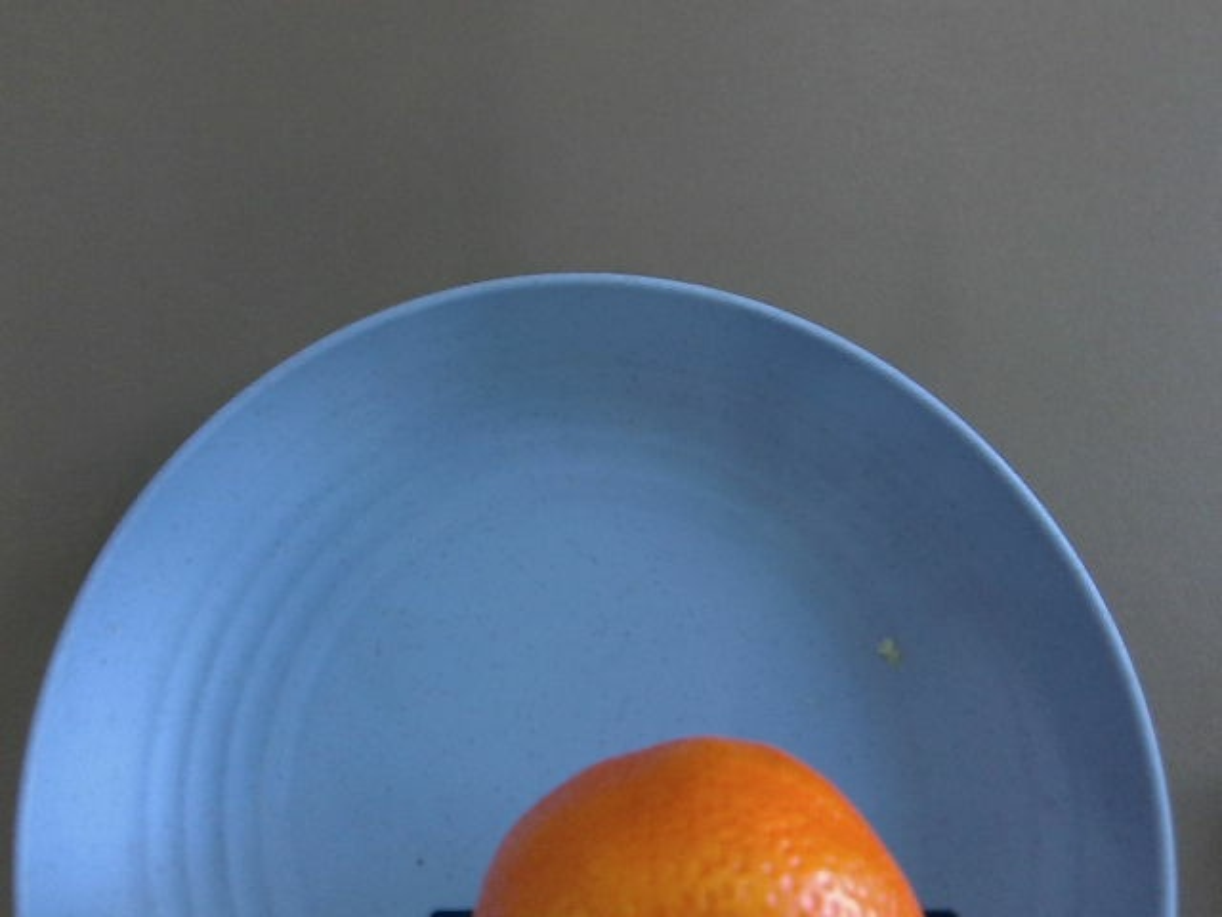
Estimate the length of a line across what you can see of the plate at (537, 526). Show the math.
Physical span ≈ 20.8 cm
Edges: (79, 596), (1098, 596)
Span in the image = 1098 - 79 = 1019 px
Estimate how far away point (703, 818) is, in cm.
12.9
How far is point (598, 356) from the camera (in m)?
0.196
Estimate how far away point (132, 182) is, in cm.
23.4
